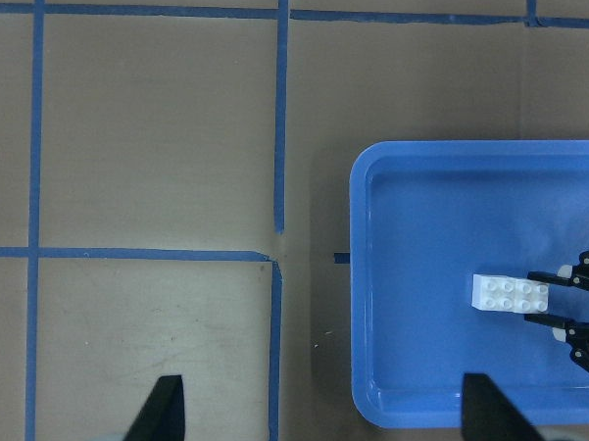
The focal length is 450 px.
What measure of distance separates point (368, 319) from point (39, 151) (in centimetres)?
36.2

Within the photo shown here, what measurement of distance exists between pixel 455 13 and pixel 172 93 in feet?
0.953

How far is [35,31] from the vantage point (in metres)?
0.442

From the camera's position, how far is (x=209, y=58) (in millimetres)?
446

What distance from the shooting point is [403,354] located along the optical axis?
451 millimetres

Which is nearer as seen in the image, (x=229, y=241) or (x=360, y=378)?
(x=360, y=378)

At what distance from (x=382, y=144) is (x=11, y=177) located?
36.2 cm

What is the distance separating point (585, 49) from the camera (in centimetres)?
45.3

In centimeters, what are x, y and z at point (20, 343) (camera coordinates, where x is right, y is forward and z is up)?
(-27.0, 44.4, -12.1)

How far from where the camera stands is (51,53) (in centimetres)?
44.3

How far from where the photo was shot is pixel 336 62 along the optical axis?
448 millimetres

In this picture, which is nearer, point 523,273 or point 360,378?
point 360,378

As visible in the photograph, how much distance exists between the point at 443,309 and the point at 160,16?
402 millimetres

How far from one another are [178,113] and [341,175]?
172 millimetres

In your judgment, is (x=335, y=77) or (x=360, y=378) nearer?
(x=360, y=378)

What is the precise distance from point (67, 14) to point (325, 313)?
15.35 inches

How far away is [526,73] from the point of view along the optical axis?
0.452 metres

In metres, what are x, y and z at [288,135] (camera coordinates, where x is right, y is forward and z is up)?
(-0.006, 0.448, 0.084)

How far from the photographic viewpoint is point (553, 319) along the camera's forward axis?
1.376 ft

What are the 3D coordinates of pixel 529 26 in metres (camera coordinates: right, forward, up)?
(0.234, 0.452, 0.193)

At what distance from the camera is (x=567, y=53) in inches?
17.82
